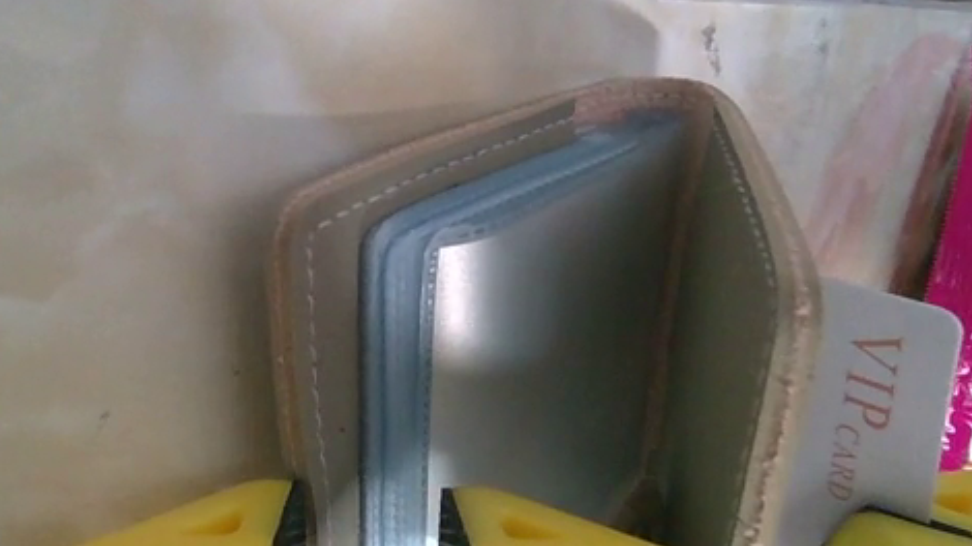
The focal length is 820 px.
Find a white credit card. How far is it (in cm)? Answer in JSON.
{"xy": [875, 406], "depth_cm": 11.8}
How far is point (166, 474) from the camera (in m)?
0.091
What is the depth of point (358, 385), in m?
0.093
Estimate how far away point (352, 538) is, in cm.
9.8
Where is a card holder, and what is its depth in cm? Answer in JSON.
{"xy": [551, 302], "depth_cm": 11.2}
